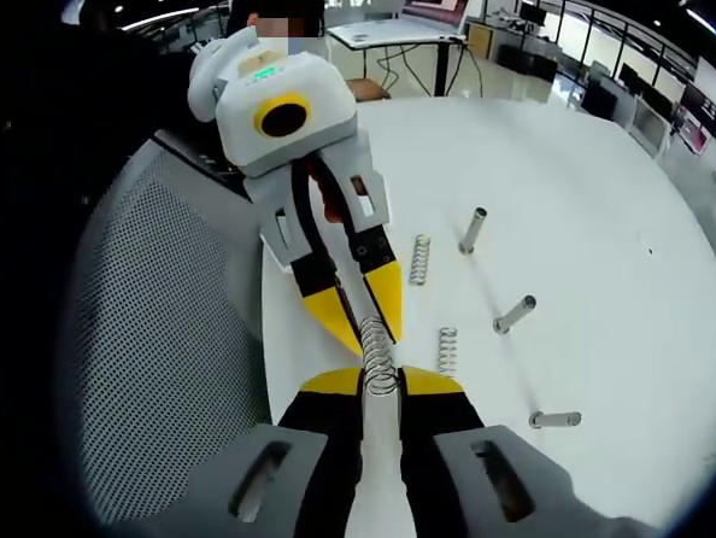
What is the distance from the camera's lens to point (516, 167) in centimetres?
32.0

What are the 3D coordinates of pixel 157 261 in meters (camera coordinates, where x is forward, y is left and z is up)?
(0.167, 0.171, 0.004)

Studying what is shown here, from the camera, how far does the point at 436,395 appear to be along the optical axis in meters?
0.08

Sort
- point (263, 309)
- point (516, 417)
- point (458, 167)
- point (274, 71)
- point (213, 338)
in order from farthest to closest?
1. point (458, 167)
2. point (263, 309)
3. point (213, 338)
4. point (516, 417)
5. point (274, 71)

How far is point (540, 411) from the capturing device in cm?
15.7

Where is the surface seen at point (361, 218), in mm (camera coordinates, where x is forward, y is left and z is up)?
(145, -2, 29)

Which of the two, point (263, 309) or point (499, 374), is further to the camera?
point (263, 309)

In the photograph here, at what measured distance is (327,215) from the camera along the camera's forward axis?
18.7 centimetres

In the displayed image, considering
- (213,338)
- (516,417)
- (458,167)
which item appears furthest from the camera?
(458,167)

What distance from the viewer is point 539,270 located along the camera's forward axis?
0.23 metres

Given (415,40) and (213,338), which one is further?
(415,40)

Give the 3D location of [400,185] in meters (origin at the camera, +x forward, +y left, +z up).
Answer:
(0.312, -0.054, 0.107)

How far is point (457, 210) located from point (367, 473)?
11.34 inches

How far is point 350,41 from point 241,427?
24.55 inches

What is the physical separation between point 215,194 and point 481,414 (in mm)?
343

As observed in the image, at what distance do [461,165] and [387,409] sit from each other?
0.32 meters

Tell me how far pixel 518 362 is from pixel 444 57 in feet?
2.73

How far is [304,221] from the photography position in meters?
0.15

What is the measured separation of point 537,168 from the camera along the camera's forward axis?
0.32 metres

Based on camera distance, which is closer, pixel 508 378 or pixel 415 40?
pixel 508 378

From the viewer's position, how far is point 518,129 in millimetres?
383

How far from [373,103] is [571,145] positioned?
45.4 centimetres

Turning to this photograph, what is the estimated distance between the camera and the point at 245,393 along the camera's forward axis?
0.21 m
